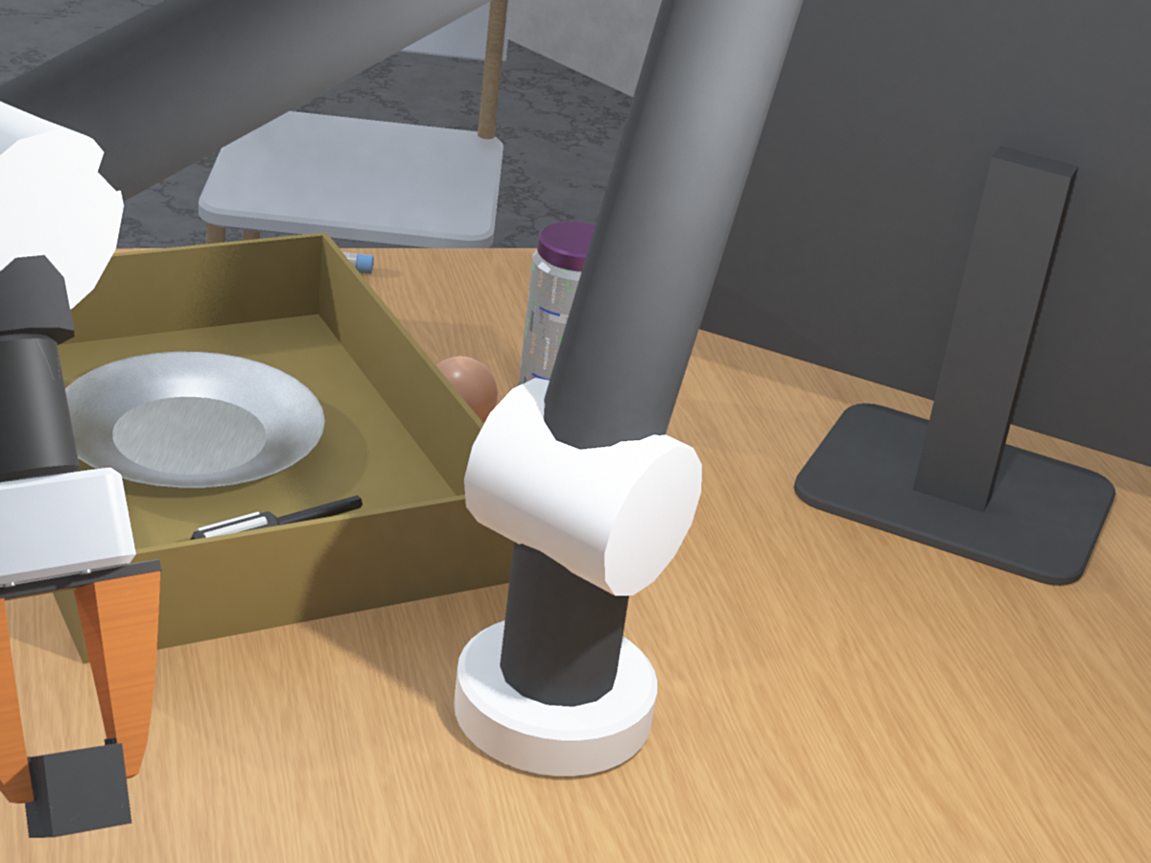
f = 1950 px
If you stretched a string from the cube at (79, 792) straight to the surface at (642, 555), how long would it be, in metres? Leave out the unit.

0.37

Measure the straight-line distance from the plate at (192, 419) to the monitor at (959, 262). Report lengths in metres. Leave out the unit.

0.57

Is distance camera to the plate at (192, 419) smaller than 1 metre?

No.

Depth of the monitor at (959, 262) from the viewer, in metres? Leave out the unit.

1.40

